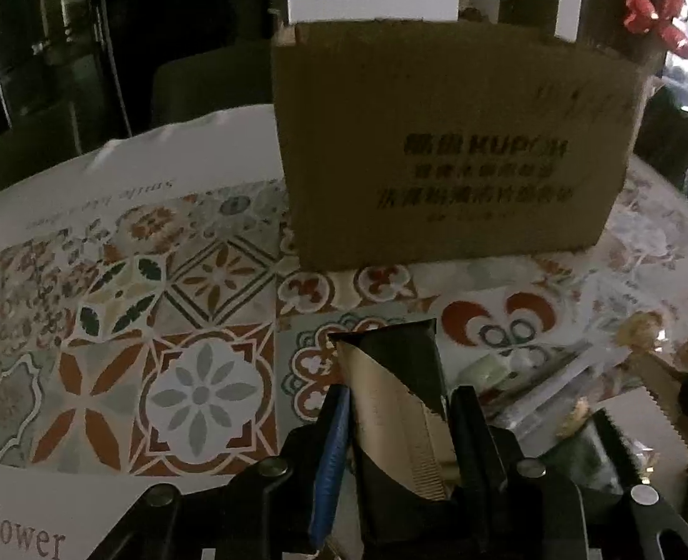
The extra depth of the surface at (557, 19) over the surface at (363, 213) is 163.8 cm.
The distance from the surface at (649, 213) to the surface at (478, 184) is 24.3 cm.
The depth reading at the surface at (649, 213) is 29.7 cm.
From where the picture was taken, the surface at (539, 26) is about 212.6 cm away.
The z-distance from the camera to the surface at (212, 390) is 20.1 cm.
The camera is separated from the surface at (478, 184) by 21.6 cm.
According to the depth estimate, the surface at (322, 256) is 25.1 cm from the camera.
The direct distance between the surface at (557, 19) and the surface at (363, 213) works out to 276.2 cm.
